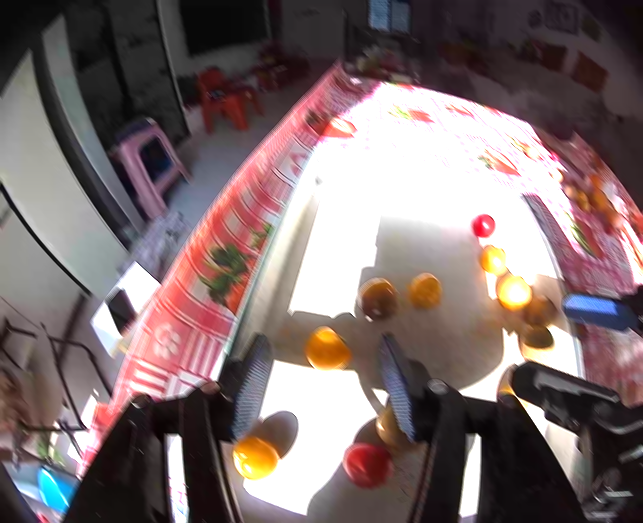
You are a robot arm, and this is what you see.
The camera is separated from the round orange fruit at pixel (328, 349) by 11.6 centimeters.
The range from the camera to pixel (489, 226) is 16.7 centimeters.
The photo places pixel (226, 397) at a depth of 7.0 centimeters.
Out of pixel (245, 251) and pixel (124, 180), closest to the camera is pixel (245, 251).
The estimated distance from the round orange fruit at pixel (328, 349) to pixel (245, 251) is 8.8 centimeters.
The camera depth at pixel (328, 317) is 14.5 centimeters.
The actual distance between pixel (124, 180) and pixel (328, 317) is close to 122.5 centimeters.
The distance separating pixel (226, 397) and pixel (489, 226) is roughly 20.9 centimeters.
